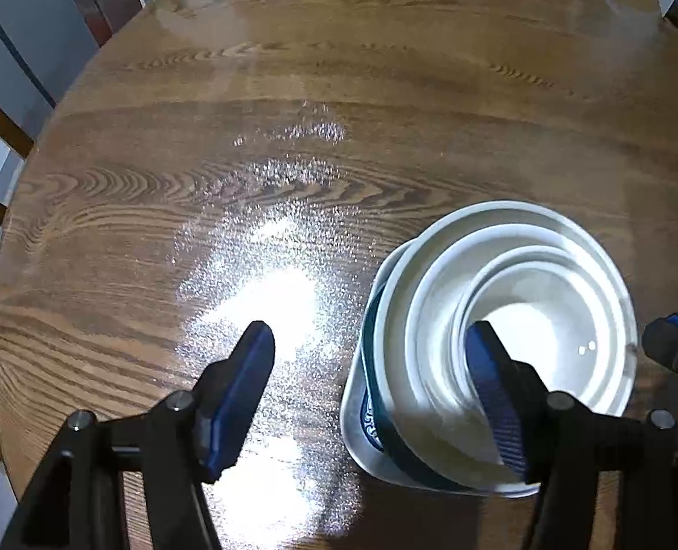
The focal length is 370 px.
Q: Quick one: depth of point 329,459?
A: About 0.202 m from the camera.
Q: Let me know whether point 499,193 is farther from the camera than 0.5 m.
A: No.
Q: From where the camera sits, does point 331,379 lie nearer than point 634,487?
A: No.
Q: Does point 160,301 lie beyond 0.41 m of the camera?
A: No.
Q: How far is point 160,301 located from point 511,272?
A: Estimated: 0.216 m.
